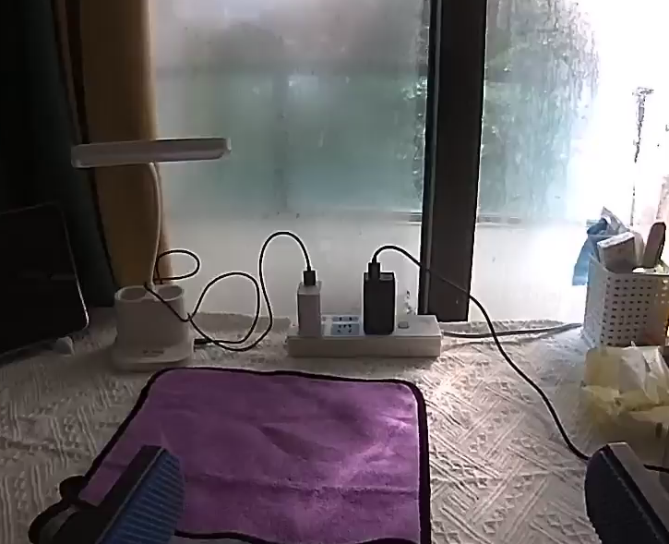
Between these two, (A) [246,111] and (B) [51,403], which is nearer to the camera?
(B) [51,403]

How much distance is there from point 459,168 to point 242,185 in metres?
0.327

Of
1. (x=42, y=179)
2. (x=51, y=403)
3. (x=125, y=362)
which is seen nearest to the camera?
(x=51, y=403)

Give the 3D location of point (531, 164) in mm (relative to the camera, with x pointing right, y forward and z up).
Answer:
(291, 804, 162)

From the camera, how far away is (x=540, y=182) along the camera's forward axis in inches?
31.98

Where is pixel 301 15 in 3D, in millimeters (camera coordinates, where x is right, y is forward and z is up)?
(-54, 774, 374)

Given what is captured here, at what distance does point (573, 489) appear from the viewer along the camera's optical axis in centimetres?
42.5

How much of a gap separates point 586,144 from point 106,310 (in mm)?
758

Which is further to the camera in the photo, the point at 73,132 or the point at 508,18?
the point at 508,18

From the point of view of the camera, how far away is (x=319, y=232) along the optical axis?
88.3 centimetres

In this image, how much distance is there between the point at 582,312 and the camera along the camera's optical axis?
28.10 inches

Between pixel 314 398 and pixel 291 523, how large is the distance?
187mm

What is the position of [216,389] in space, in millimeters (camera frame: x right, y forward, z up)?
(-129, 598, -125)

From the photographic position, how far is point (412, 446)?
49.6 centimetres

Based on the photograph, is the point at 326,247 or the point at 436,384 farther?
the point at 326,247

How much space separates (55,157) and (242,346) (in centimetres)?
35.2

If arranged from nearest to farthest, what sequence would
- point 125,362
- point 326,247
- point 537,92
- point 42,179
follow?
1. point 125,362
2. point 42,179
3. point 537,92
4. point 326,247

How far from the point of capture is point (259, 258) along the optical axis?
89.8 centimetres

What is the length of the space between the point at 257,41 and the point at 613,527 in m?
0.815

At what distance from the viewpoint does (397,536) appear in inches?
15.20

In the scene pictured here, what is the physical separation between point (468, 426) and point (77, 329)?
0.503m

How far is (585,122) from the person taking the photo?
777 mm

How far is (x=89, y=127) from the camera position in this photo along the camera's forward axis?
2.210ft
